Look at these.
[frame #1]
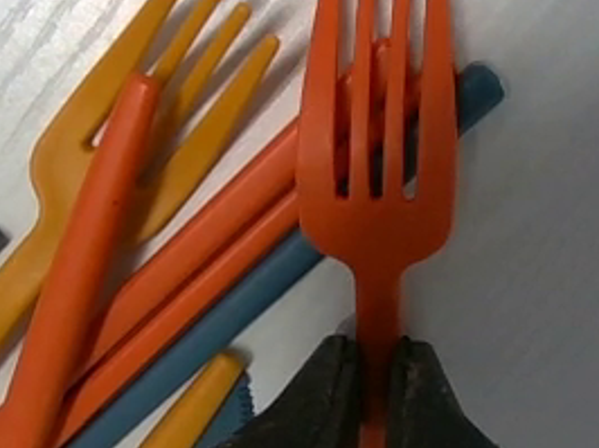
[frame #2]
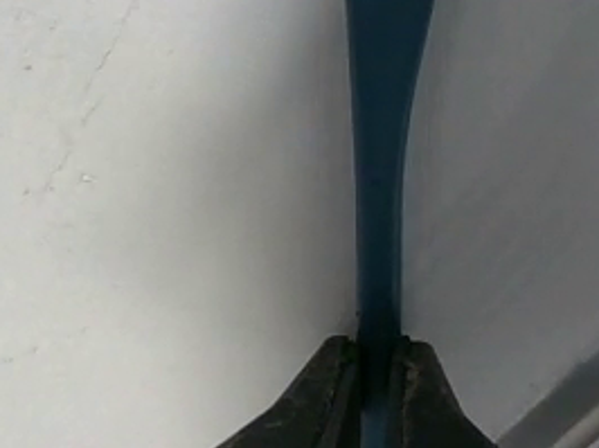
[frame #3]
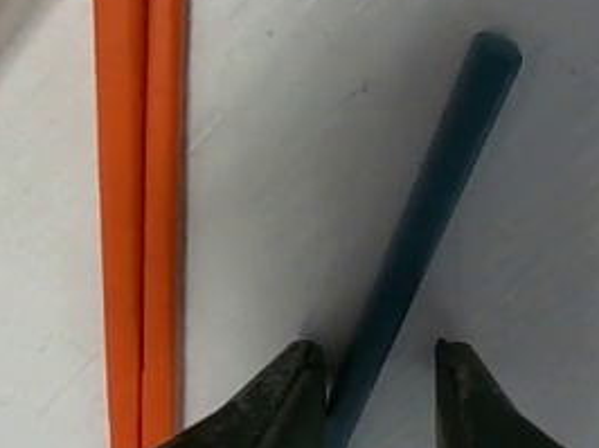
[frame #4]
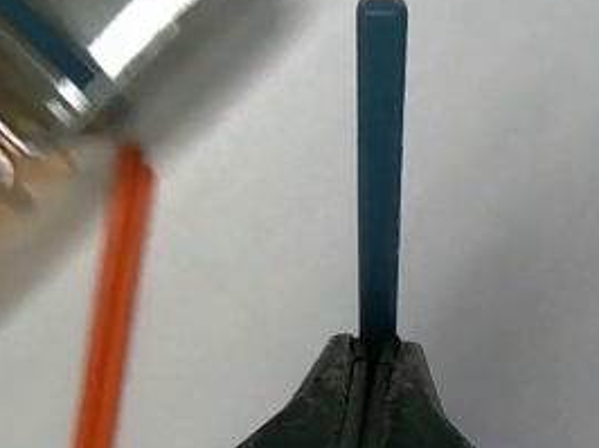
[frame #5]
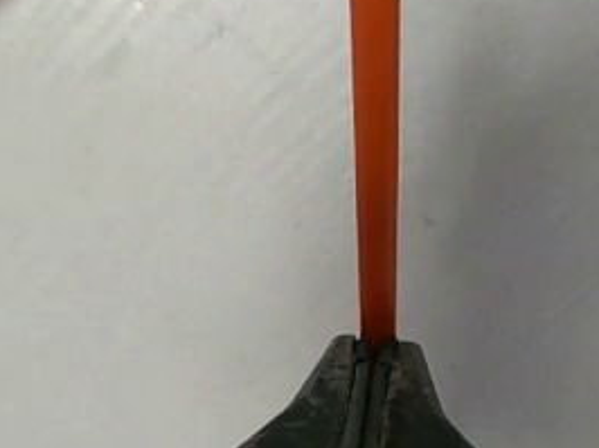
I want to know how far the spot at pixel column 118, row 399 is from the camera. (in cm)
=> I'd estimate 22.8 cm.
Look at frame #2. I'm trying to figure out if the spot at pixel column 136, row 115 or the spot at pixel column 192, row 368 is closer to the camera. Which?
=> The nearer one is the spot at pixel column 136, row 115.
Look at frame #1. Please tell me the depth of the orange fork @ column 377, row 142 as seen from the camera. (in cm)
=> 13.1 cm.
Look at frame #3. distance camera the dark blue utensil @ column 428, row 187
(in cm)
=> About 13.0 cm.
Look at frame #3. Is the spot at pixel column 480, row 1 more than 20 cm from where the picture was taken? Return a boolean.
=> False
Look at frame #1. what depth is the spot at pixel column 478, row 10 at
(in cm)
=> 13.1 cm or so.
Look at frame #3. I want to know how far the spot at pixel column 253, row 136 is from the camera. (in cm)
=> That's 13.1 cm.
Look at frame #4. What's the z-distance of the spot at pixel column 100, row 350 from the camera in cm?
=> Approximately 28.3 cm.
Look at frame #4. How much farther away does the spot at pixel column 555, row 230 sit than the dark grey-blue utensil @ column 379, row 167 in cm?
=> Depth difference is 15.0 cm.
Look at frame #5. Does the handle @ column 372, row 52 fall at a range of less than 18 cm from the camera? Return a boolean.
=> True
